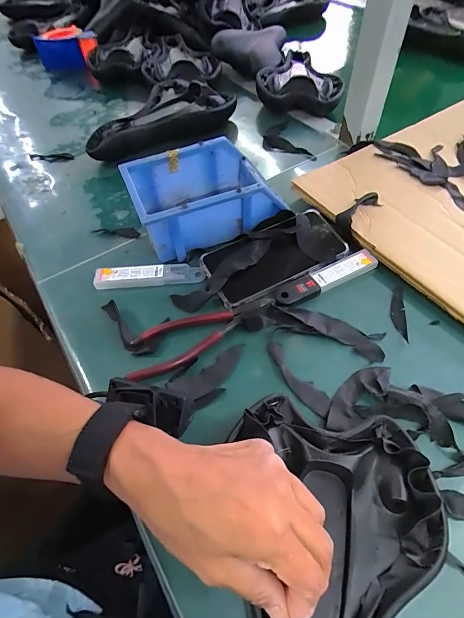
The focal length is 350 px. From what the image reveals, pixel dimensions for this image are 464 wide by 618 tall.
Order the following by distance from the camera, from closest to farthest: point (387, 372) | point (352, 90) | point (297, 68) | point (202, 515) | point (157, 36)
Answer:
point (202, 515), point (387, 372), point (352, 90), point (297, 68), point (157, 36)

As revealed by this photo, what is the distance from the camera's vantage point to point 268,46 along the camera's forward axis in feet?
2.55

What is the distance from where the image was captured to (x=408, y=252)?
0.41 metres

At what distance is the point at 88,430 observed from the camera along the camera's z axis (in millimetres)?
224

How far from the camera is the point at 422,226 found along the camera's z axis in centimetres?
43.6

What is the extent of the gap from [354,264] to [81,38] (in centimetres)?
80.7

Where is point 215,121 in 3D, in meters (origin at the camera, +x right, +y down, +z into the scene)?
(-0.029, -0.325, 0.614)

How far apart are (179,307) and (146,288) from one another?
5.6 cm

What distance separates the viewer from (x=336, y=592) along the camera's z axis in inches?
8.90

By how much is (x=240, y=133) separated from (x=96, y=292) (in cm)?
41.0

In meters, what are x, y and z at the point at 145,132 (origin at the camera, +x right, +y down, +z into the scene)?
(-0.142, -0.292, 0.583)

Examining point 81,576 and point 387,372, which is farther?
point 81,576

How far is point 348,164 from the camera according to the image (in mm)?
513

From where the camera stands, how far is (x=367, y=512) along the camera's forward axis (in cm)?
24.1

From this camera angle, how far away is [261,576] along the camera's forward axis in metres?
0.20

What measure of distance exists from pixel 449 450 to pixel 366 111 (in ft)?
1.51

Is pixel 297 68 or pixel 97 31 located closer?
pixel 297 68

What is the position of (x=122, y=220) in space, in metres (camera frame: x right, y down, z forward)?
(-0.153, -0.124, 0.497)

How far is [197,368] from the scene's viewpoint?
0.35 metres

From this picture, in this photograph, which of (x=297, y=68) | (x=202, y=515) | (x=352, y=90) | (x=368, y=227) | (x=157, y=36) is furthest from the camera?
(x=157, y=36)

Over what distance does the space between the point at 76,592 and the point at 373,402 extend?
0.37 meters

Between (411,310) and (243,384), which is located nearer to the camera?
(243,384)

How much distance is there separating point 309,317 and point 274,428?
0.14 meters
